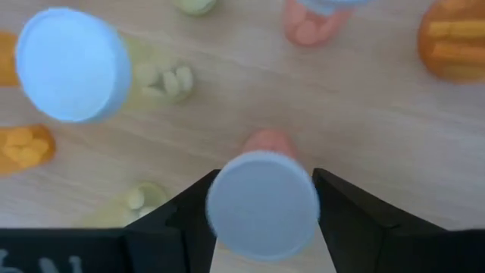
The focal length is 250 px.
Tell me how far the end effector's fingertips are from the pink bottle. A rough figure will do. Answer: 0.04 meters
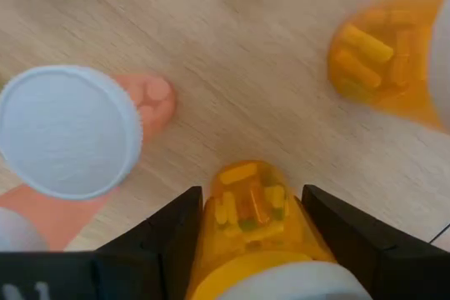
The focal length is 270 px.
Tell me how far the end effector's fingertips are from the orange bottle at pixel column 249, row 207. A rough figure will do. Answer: 0.03 meters
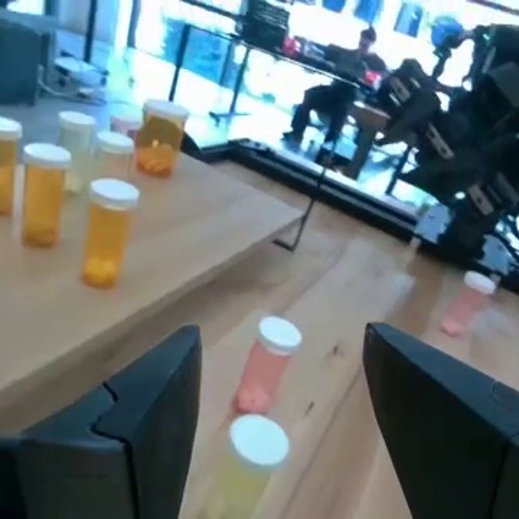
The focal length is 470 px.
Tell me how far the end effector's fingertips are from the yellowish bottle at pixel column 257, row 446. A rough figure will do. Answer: 0.10 meters
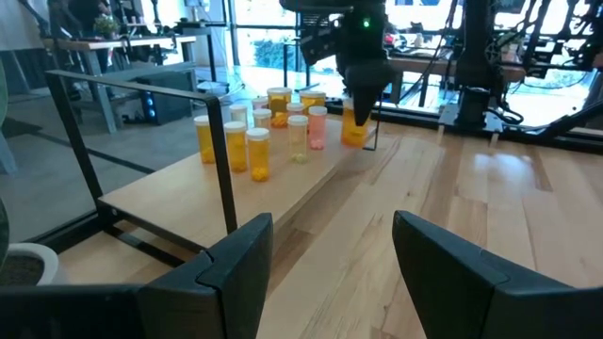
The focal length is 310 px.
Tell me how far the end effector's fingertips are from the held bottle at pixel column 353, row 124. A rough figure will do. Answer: 0.39 meters
